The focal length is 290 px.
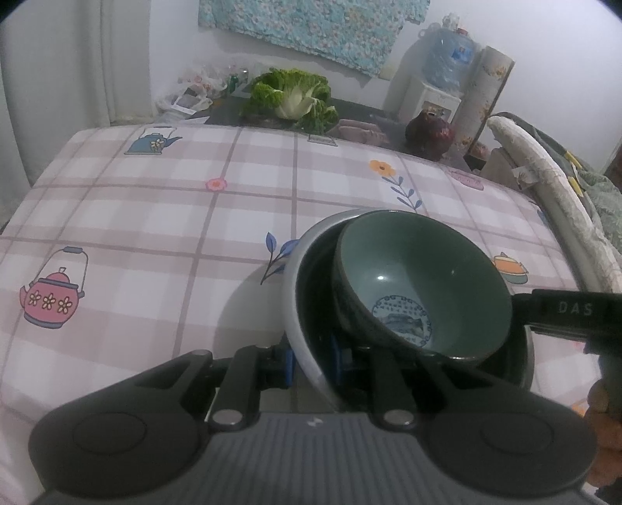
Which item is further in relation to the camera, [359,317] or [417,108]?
[417,108]

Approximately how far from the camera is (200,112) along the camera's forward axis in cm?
134.3

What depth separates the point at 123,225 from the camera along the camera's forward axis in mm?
212

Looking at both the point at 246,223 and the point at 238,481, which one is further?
the point at 246,223

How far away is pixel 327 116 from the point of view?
47.8 cm

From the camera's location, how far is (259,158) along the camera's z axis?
0.305 meters

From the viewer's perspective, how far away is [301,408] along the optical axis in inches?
6.18

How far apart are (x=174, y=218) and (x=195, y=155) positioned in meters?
0.103

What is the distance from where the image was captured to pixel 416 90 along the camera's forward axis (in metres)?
1.493

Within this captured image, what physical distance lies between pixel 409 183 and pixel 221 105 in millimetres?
406

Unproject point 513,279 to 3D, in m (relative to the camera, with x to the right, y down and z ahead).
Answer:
(0.227, 0.018, 0.271)

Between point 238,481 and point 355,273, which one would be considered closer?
point 238,481

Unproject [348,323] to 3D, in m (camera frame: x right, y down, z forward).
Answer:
(0.017, 0.028, 0.136)

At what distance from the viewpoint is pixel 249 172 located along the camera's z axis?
0.286 meters

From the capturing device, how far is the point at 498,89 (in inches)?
53.28

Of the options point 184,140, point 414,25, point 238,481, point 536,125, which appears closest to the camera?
point 238,481

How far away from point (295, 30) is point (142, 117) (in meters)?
1.043

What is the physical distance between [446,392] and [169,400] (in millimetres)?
72

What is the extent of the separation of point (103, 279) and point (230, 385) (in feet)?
0.565

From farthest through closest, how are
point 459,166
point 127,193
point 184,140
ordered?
1. point 459,166
2. point 184,140
3. point 127,193

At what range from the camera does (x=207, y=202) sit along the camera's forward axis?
0.247 meters

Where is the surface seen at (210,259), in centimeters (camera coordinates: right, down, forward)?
(-7.8, -0.4, 21.1)

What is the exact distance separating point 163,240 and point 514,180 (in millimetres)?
697
